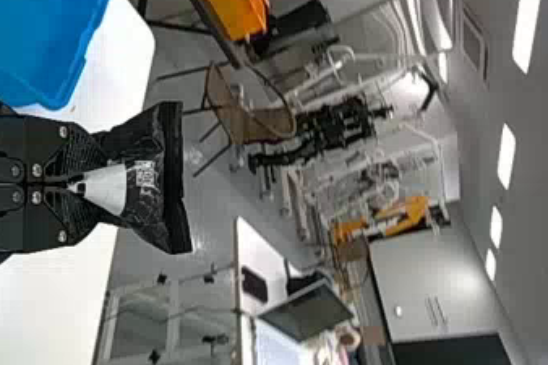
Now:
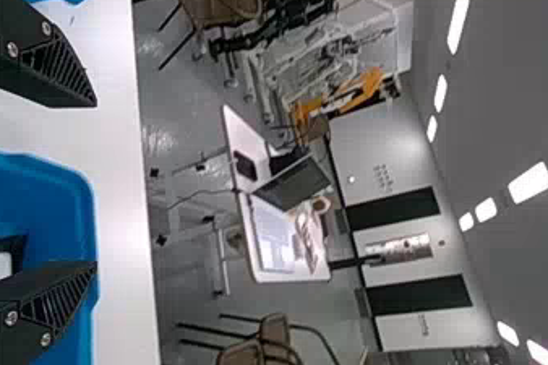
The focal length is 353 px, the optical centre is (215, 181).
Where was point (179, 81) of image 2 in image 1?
[212, 189]
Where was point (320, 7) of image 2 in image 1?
[358, 133]
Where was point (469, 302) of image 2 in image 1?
out of view
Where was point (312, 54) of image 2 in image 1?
[352, 175]
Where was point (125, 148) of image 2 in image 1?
[89, 252]
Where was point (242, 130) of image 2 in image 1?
[260, 246]
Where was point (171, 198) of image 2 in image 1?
[173, 308]
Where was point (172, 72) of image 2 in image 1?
[206, 180]
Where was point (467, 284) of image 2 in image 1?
out of view
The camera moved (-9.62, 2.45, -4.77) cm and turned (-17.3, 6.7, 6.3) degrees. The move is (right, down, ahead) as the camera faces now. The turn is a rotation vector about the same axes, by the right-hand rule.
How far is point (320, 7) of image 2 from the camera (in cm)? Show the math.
Same point in image 1: (358, 133)
Lens distortion: small
With the camera's turn undone = (358, 133) rotated by (17.3, -6.7, -6.3) degrees = (311, 6)
Shift in x = 311 - 320 = -9 px, too small to triangulate
Depth by eye ≈ 302.2 cm
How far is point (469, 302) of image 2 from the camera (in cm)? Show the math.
Same point in image 1: out of view, so can't triangulate
Depth by eye ≈ 630.2 cm
